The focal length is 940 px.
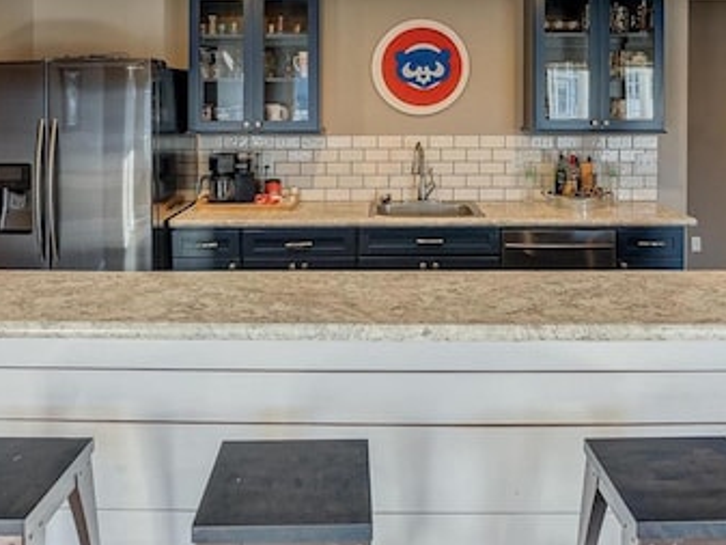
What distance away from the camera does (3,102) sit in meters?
4.40

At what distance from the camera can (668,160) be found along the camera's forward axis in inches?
209

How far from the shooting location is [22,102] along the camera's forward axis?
4.39 metres

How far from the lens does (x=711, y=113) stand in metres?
6.55

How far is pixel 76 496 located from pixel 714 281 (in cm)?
165

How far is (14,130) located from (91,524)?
2.85 metres

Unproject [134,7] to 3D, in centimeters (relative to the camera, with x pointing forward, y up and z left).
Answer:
(519, 146, 125)

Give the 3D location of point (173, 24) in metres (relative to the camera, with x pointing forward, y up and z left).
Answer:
(5.25, 1.38, 1.05)

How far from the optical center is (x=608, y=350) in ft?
7.37

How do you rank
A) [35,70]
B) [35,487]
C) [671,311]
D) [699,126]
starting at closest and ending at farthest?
[35,487] < [671,311] < [35,70] < [699,126]

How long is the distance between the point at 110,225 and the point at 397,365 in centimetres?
251

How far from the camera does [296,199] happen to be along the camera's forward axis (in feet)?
17.0

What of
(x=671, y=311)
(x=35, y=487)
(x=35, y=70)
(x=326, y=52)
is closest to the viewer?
(x=35, y=487)

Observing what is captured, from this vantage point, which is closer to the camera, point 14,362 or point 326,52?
point 14,362

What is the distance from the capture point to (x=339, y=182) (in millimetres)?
5330

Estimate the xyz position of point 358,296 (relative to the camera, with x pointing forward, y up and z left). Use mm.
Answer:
(2294, -57, 9)

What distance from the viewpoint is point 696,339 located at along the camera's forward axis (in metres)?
1.99

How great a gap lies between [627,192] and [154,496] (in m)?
3.68

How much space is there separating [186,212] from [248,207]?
1.08ft

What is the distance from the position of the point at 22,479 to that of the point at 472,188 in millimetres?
3813

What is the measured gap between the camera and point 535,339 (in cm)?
196

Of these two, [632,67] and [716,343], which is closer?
[716,343]

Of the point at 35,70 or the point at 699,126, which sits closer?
the point at 35,70
